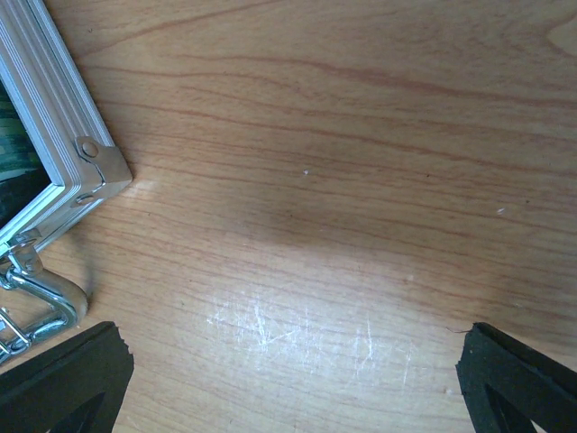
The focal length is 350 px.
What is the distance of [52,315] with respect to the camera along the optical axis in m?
0.17

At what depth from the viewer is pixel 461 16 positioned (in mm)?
95

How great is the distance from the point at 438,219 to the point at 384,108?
37mm

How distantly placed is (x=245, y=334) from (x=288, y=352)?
0.02 metres

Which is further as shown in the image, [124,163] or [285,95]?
[124,163]

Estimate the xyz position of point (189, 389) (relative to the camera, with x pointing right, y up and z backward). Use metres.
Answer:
(-0.043, -0.075, -0.153)

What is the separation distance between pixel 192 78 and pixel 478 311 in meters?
0.12

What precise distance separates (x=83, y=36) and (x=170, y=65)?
0.150ft

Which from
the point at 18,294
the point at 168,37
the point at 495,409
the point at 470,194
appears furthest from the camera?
the point at 18,294

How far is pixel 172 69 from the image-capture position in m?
0.13

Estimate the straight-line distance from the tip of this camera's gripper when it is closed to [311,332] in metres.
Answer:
0.03

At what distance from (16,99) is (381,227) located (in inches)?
4.93

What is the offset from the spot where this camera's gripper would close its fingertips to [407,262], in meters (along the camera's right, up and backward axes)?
(0.036, 0.019, -0.016)

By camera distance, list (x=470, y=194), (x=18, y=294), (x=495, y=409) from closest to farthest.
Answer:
(x=495, y=409) < (x=470, y=194) < (x=18, y=294)

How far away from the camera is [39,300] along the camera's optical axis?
179 millimetres

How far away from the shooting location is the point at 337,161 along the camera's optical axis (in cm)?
11.4

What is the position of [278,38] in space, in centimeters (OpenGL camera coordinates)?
(-0.4, 5.8, -11.5)

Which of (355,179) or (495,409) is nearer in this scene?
(495,409)

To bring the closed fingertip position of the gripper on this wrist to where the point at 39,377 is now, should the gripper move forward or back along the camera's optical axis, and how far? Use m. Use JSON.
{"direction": "back", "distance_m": 0.032}

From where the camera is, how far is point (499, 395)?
8.0cm

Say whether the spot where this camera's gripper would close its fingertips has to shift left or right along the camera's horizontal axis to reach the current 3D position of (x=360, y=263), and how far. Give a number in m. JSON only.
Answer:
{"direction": "right", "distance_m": 0.022}

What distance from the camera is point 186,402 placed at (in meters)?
0.15

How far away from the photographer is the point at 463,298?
10.7 cm

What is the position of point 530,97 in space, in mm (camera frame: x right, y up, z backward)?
(64, 31, -93)

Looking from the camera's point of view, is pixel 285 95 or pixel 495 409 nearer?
pixel 495 409

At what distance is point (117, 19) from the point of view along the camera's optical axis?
0.446 feet
